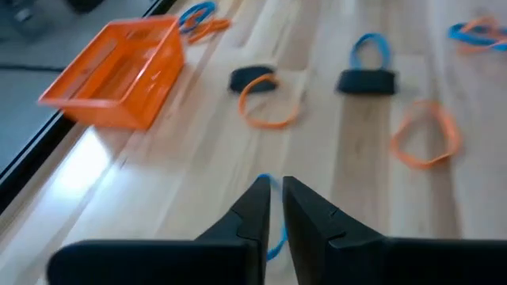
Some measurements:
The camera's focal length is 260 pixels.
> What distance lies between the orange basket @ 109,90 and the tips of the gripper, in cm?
31.9 cm.
